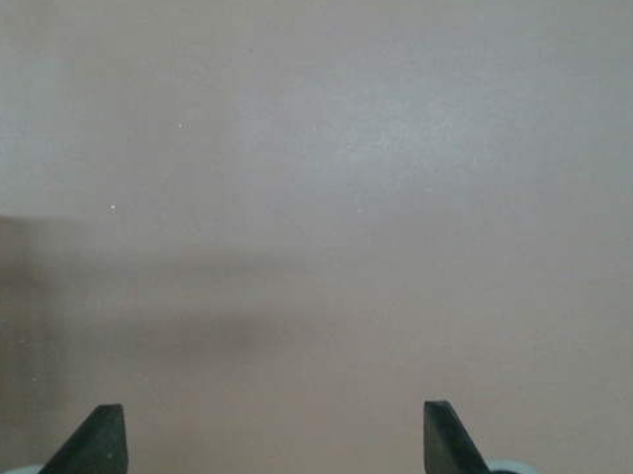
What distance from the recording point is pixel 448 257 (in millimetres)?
661

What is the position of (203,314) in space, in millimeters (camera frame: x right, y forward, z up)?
(-148, 668, -102)

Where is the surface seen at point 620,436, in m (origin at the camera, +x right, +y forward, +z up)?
(0.409, 0.687, -0.269)

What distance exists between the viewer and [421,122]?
64.2 cm

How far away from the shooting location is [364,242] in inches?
25.92

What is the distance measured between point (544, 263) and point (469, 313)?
0.381 feet

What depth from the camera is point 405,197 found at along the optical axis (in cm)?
65.2

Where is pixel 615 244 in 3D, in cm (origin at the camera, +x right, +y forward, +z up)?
(38.8, 66.0, -0.9)

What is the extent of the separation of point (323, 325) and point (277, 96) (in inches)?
11.88

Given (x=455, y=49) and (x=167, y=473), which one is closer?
(x=455, y=49)

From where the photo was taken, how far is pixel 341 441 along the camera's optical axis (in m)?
0.69

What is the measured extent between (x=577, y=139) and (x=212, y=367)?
558 mm

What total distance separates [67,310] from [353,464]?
17.10 inches

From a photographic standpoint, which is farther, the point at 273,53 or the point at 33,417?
the point at 33,417

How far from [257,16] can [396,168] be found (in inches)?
10.20

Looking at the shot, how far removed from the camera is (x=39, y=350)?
2.205 feet

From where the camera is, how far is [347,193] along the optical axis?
2.137 ft

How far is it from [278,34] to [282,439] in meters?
0.53

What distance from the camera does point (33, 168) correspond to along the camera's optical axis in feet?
2.12

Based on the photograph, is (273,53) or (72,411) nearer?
(273,53)

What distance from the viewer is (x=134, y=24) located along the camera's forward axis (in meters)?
0.63
